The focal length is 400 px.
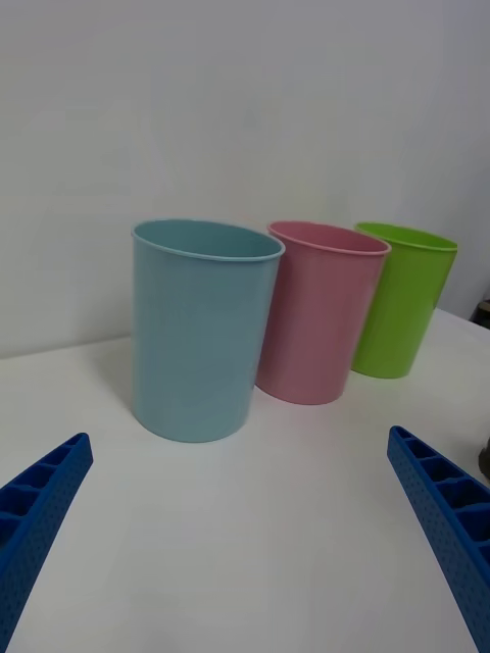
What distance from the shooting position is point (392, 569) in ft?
1.13

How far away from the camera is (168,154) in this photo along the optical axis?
530mm

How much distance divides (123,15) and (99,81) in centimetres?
7.2

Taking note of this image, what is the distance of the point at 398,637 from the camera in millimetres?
298

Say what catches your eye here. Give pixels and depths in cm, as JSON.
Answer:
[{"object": "light blue bin", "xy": [200, 328], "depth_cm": 37.9}]

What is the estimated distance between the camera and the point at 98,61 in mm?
438

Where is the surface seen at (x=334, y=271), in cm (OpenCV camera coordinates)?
(10.4, -6.5, 46.1)

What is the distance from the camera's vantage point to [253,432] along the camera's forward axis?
18.54 inches

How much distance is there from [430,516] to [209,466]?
317 mm

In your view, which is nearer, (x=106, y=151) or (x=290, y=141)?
(x=106, y=151)

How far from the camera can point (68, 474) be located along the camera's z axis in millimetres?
126

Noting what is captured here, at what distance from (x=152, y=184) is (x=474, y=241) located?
3.240 ft

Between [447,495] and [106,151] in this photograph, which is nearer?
[447,495]

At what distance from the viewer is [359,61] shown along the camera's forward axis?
64.8 cm

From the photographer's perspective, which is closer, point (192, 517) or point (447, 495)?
point (447, 495)

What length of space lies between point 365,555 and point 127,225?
0.47 meters

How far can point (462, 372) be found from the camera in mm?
705

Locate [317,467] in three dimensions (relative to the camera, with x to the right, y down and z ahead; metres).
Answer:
(0.081, 0.151, 0.434)
